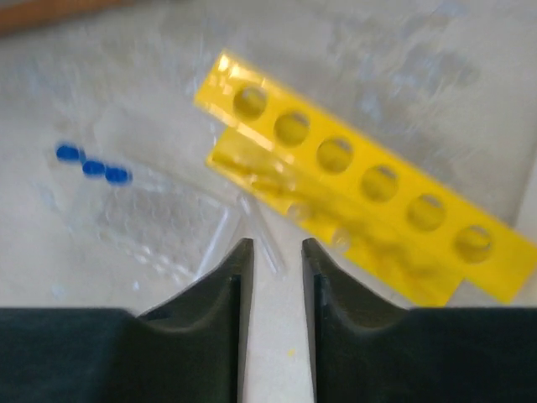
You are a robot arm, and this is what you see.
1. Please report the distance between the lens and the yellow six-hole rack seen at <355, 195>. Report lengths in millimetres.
Close to 218 millimetres.
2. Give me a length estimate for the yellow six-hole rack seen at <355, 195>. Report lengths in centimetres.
My estimate is 22.6 centimetres.
